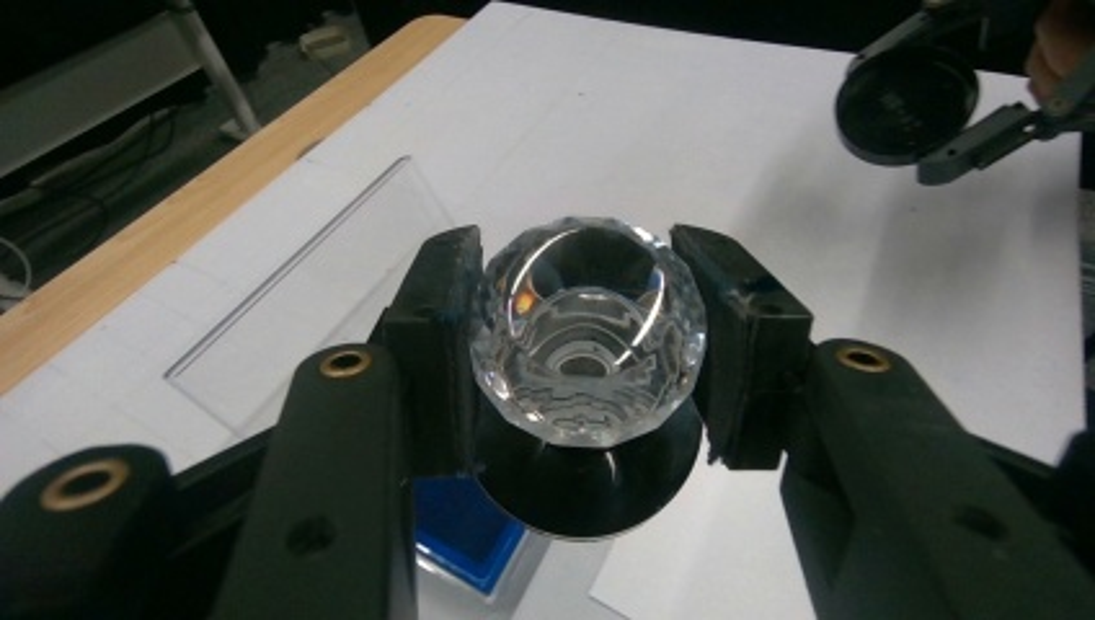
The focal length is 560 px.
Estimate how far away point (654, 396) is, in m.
0.090
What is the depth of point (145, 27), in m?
1.440
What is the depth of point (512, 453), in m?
0.107
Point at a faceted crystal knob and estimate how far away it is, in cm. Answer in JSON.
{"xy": [587, 306], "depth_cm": 9.8}
